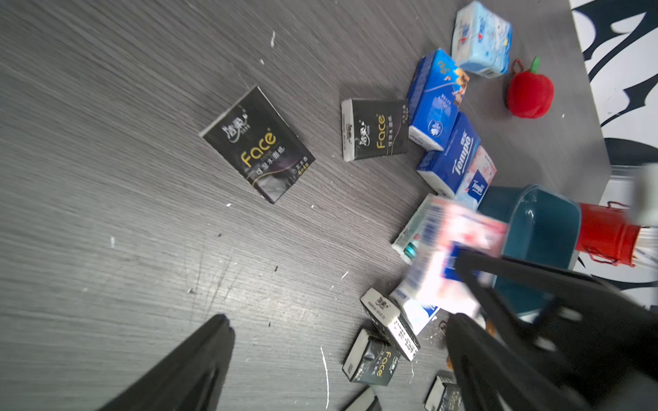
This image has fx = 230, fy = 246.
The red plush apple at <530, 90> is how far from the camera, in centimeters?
The depth is 29.7 cm.
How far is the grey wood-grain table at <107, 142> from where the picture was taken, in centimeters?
Roughly 13.4 cm.
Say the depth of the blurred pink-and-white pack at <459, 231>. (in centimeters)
About 16.0 cm.
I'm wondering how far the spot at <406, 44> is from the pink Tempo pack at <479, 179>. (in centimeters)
Estimated: 16.5 cm.
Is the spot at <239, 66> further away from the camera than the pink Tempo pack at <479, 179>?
No
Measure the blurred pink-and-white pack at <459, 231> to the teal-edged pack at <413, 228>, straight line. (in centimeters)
That's roughly 9.4 cm.
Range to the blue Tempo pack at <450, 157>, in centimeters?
24.2 cm from the camera.
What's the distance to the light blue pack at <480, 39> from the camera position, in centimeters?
Around 23.3 cm.
